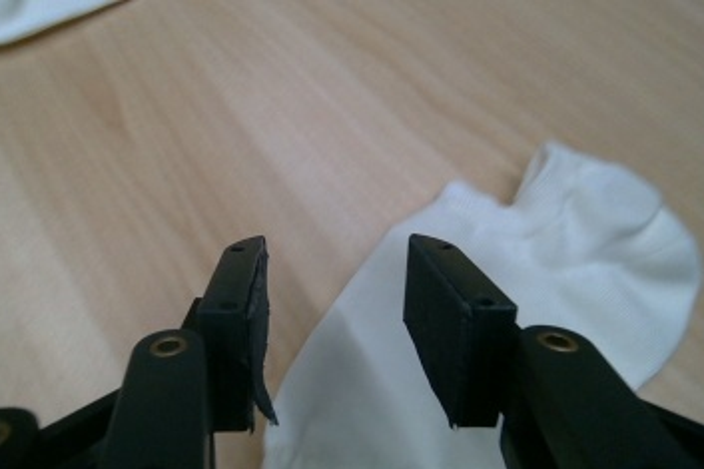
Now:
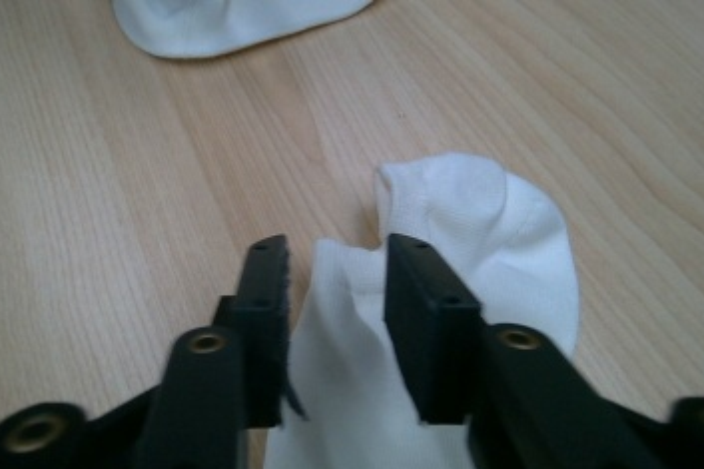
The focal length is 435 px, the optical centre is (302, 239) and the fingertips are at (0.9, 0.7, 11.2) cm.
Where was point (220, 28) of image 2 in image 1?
[12, 13]
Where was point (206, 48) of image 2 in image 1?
[0, 35]
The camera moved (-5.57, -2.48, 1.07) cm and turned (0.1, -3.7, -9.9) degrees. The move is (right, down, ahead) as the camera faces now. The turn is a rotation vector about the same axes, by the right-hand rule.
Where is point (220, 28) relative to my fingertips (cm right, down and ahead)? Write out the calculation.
Match in image 1: (12, 13)
Lens distortion: small
Without the rotation = (12, 13) rotated by (-0.1, 3.7, 9.9) degrees = (92, -20)
Disparity in x = 92 - 220 = -128 px
Pixels from centre = 92 - 302 = -210 px
Depth = (focal length × move right - pixels from centre × move ahead) / disparity = (435 × (-5.57) - (-210) × 1.07) / (-128) = (-2422.95 - (-224.7)) / (-128) = -2198.25 / (-128) = 17.2 cm
Right of the camera = (x - centre x) × depth / focal length = (220 - 302) × 17.2 / 435 = -3.2 cm
Down from the camera = (y - centre y) × depth / focal length = (28 - 239) × 17.2 / 435 = -8.3 cm
Offset = (right, down, depth) - fingertips = (-3.2, -8.3, 17.2) - (0.9, 0.7, 11.2) = (-4.1, -9.0, 6.0) cm
Between the fingers? no
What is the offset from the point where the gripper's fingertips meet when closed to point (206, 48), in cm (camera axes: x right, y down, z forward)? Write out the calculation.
Match in image 1: (0, 35)
Lens distortion: small
Without the rotation = (0, 35) rotated by (-0.1, 3.7, 9.9) degrees = (77, -1)
Disparity in x = 77 - 206 = -129 px
Pixels from centre = 77 - 302 = -225 px
Depth = (focal length × move right - pixels from centre × move ahead) / disparity = (435 × (-5.57) - (-225) × 1.07) / (-129) = (-2422.95 - (-240.75)) / (-129) = -2182.2 / (-129) = 16.9 cm
Right of the camera = (x - centre x) × depth / focal length = (206 - 302) × 16.9 / 435 = -3.7 cm
Down from the camera = (y - centre y) × depth / focal length = (48 - 239) × 16.9 / 435 = -7.4 cm
Offset = (right, down, depth) - fingertips = (-3.7, -7.4, 16.9) - (0.9, 0.7, 11.2) = (-4.6, -8.1, 5.7) cm
Between the fingers? no
